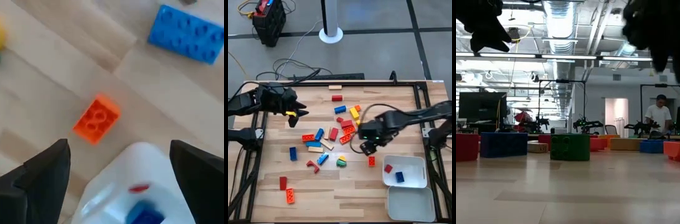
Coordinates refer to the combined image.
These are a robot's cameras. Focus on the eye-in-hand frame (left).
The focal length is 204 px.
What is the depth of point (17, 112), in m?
0.247
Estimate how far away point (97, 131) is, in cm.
22.2
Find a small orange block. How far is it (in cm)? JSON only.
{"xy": [95, 118], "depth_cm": 21.6}
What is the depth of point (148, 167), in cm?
18.8
